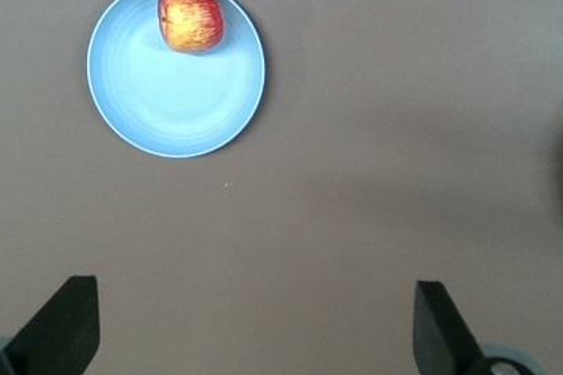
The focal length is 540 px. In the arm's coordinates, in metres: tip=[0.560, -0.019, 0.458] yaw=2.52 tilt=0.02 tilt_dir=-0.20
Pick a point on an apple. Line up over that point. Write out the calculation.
Apple: at (190, 13)
Where the gripper would land: (291, 124)
Error right in the image ≈ -0.099 m
Error up in the image ≈ 0.124 m
Image right, in the arm's axes = (cos(yaw), sin(yaw)) = (cos(2.52), sin(2.52)) = (-0.813, 0.582)
Image up, in the arm's axes = (-sin(yaw), cos(yaw)) = (-0.582, -0.813)
Move = error right × image right + error up × image up = -0.099 × (-0.813, 0.582) + 0.124 × (-0.582, -0.813) = (0.008, -0.158) m
Target = tip + move = (0.560, -0.019) + (0.008, -0.158) = (0.568, -0.177) m
Length of the move = √(0.008² + (-0.158)²) = 0.158 m
Lined up already (within 0.02 m)? 0.158 ≥ 0.02, so no
